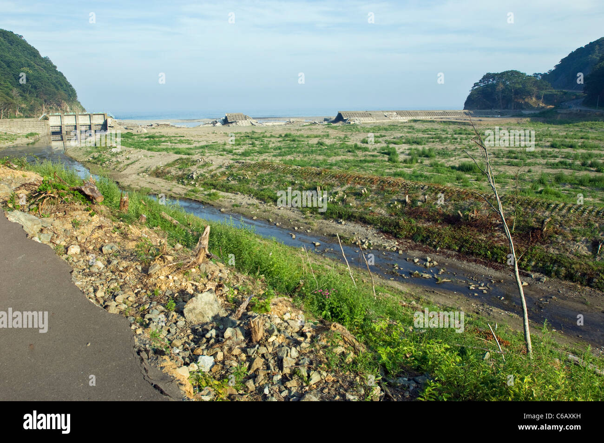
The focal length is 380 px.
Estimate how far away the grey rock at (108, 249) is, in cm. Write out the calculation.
Edges: (101, 250), (117, 246)
Real span: about 35.2 cm
Span in the image = sqrt((117 - 101)^2 + (250 - 246)^2) = 16 px
Distance from the camera = focal length * real span / span in the image = 380 * 35.2 / 16 = 836.0 cm
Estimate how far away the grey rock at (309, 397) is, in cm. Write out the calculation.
Edges: (301, 398), (318, 398)
Real span: about 21.2 cm
Span in the image = 318 - 301 = 17 px
Distance from the camera = focal length * real span / span in the image = 380 * 21.2 / 17 = 473.9 cm
